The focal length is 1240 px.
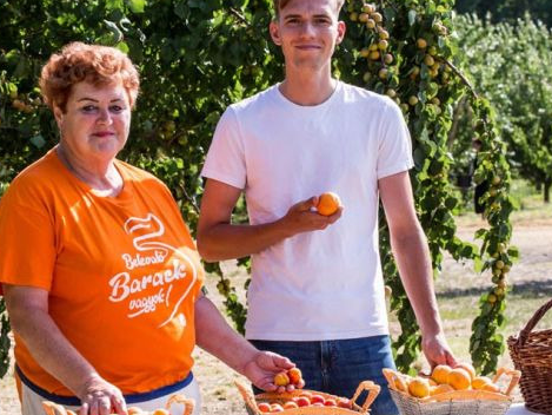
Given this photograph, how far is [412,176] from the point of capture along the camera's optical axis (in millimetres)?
4829

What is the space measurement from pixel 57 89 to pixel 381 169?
951 millimetres

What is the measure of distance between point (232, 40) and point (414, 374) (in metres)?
1.56

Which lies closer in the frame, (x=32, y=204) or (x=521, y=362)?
(x=32, y=204)

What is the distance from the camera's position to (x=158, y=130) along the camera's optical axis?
5.68 m

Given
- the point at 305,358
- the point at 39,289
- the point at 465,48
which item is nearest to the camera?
the point at 39,289

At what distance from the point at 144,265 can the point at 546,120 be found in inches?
1169

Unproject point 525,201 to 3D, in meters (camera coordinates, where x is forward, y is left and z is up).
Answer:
(34.31, -6.90, 0.18)

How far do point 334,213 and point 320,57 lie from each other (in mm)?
451

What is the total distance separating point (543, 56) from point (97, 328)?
3465 cm

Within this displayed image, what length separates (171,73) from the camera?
5274 millimetres

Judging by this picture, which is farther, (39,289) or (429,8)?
(429,8)

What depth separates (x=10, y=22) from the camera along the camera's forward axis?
5.16 metres

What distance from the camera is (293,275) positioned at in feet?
10.7

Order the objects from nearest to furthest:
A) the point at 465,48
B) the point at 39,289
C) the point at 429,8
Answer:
the point at 39,289 → the point at 429,8 → the point at 465,48

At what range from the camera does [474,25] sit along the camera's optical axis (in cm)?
3187

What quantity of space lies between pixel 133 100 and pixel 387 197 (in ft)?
2.65

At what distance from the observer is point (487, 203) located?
5218mm

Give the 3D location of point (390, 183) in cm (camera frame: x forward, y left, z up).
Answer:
(336, -31, 7)

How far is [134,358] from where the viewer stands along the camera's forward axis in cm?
286

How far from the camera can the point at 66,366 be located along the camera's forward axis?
2.65 metres

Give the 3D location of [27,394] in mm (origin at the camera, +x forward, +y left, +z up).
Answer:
(2974, 597, -449)

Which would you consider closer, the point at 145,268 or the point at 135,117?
the point at 145,268
